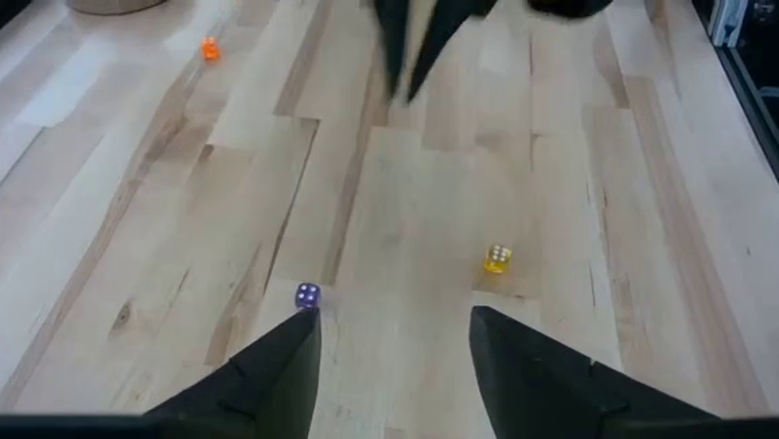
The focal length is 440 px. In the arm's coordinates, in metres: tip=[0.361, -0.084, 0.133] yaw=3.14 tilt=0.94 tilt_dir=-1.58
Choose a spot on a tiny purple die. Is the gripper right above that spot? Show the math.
Tiny purple die: pixel (308, 291)
Going straight down, the gripper lands at: (376, 435)
Offset right in the picture ~ -0.041 m
Offset up in the picture ~ 0.085 m
Picture right, in the arm's axes = (cos(yaw), sin(yaw)) = (cos(3.14), sin(3.14)) = (-1.000, 0.002)
Picture up, in the arm's axes = (-sin(yaw), cos(yaw)) = (-0.002, -1.000)
Move = offset right * picture right + offset up * picture up = -0.041 * (-1.000, 0.002) + 0.085 * (-0.002, -1.000) = (0.041, -0.085) m
Target = tip + move = (0.361, -0.084) + (0.041, -0.085) = (0.402, -0.169) m
Length of the move = sqrt(0.041**2 + (-0.085)**2) = 0.094 m
Lined up (within 0.02 m)? 0.094 >= 0.02, so no
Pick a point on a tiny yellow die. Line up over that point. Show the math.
Tiny yellow die: pixel (497, 260)
Going straight down, the gripper lands at: (376, 435)
Offset right in the picture ~ 0.080 m
Offset up in the picture ~ 0.105 m
Picture right, in the arm's axes = (cos(yaw), sin(yaw)) = (cos(3.14), sin(3.14)) = (-1.000, 0.002)
Picture up, in the arm's axes = (-sin(yaw), cos(yaw)) = (-0.002, -1.000)
Move = offset right * picture right + offset up * picture up = 0.080 * (-1.000, 0.002) + 0.105 * (-0.002, -1.000) = (-0.080, -0.105) m
Target = tip + move = (0.361, -0.084) + (-0.080, -0.105) = (0.281, -0.189) m
Length of the move = sqrt((-0.080)**2 + (-0.105)**2) = 0.132 m
Lined up before moving (within 0.02 m)? 0.132 >= 0.02, so no
